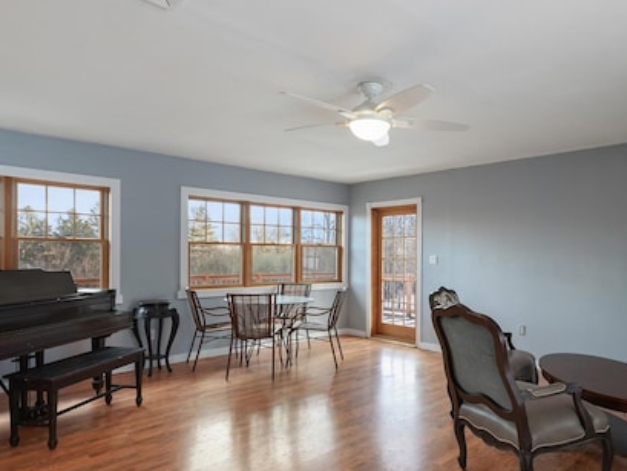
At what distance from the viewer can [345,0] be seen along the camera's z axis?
2036 millimetres

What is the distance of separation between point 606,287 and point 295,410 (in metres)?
3.39

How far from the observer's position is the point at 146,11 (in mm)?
2277

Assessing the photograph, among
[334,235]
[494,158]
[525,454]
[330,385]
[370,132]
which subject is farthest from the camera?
[334,235]

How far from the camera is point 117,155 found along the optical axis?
5163 millimetres

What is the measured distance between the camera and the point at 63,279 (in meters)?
3.98

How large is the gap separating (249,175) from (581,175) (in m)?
4.09

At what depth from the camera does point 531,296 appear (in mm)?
4860

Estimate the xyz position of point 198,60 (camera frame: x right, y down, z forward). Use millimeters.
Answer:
(-658, -1027, 2788)

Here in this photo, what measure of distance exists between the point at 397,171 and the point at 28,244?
4.25 meters

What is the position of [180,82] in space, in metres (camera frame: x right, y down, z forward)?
(-0.86, -1.01, 3.15)

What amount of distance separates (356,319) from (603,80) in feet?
16.5

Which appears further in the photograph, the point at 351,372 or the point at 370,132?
the point at 351,372

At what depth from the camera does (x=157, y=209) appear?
5407 millimetres

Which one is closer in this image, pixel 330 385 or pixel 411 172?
pixel 330 385

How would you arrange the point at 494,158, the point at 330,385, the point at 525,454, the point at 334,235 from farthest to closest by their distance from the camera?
the point at 334,235
the point at 494,158
the point at 330,385
the point at 525,454

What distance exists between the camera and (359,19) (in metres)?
2.18

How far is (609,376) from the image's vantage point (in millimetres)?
2613

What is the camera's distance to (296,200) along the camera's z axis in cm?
656

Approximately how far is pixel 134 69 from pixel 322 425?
9.06 feet

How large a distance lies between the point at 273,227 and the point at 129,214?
1.94m

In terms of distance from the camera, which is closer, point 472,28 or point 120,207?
point 472,28

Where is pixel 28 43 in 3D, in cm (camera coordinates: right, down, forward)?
(-154, -104, 271)
